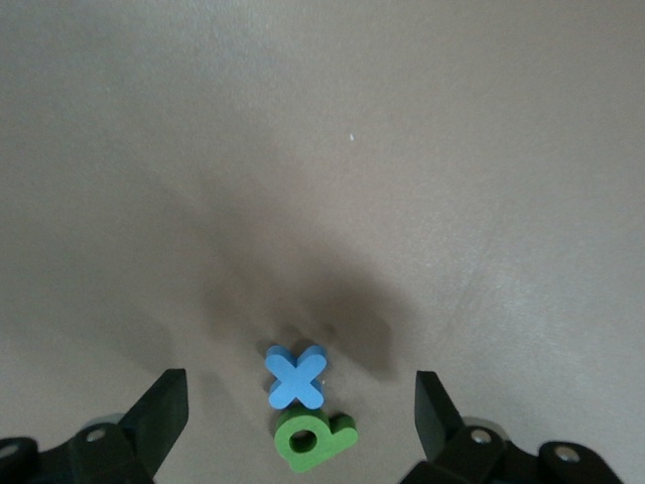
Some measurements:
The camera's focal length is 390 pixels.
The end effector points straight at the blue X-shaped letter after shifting 1 mm to the left and 9 mm up.
